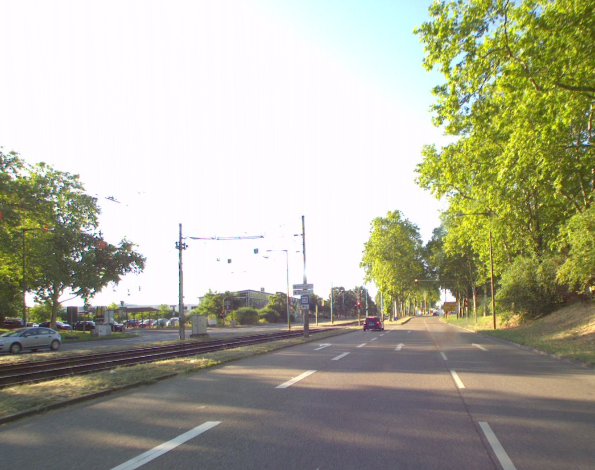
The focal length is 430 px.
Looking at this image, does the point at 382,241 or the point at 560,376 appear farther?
the point at 382,241

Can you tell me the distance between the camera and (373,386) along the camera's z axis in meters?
8.67

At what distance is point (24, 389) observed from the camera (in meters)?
8.47

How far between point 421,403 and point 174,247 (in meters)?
26.5

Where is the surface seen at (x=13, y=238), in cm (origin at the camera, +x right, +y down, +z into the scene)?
(-2270, 62, 3787)

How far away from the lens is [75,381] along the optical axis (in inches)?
370

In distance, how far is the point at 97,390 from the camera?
8630mm

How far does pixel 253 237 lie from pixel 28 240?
26131 millimetres

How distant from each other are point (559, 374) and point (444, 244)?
59.4 metres

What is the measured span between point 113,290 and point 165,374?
57398 millimetres

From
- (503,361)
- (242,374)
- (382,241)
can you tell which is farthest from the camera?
(382,241)

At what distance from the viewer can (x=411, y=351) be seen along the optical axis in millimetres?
17235

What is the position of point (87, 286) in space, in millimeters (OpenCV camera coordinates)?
(-22837, 5847, 49855)

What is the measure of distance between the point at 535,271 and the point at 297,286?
2117 centimetres

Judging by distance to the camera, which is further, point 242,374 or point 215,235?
point 215,235

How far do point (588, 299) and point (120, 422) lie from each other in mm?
27774

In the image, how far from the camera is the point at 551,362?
12.2 m

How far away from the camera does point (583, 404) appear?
6283mm

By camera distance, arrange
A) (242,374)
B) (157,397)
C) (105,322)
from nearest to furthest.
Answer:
(157,397) → (242,374) → (105,322)

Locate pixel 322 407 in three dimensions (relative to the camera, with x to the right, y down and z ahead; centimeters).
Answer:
(41, 276, 671)

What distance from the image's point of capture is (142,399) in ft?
26.5

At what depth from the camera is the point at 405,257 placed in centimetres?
7393

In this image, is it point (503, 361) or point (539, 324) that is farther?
point (539, 324)
